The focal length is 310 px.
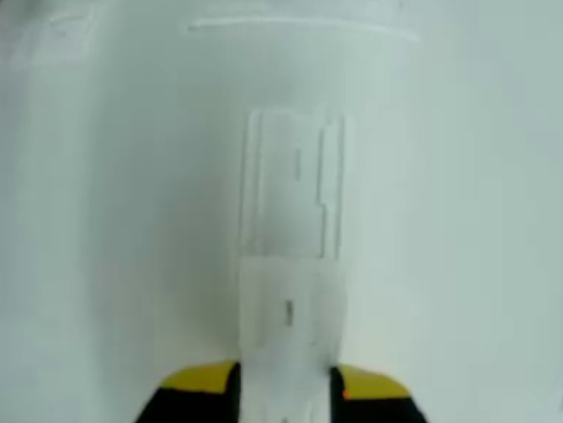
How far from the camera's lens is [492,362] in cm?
11.9

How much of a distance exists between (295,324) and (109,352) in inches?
3.69

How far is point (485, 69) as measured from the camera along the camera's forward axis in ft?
0.38

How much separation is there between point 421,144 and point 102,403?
20.7cm

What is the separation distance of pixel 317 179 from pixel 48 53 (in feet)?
0.55

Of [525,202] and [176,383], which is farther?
[525,202]

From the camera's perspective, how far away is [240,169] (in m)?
0.12

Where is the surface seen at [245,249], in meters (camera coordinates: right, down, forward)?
(-0.014, 0.015, 0.119)

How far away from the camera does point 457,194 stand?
0.387 feet

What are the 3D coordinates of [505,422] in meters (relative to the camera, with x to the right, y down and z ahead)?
(0.144, 0.133, 0.119)

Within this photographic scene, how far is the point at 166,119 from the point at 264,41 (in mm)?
54

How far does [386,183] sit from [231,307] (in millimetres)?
81

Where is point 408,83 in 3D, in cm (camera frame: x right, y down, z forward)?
(5.5, -5.7, 11.8)

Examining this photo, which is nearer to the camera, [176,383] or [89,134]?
[176,383]

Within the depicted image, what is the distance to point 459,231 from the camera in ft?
0.39

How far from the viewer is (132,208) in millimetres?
120

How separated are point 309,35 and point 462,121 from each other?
78 millimetres

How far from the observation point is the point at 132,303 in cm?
12.1

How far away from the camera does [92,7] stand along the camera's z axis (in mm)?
119

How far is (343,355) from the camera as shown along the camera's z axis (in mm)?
117
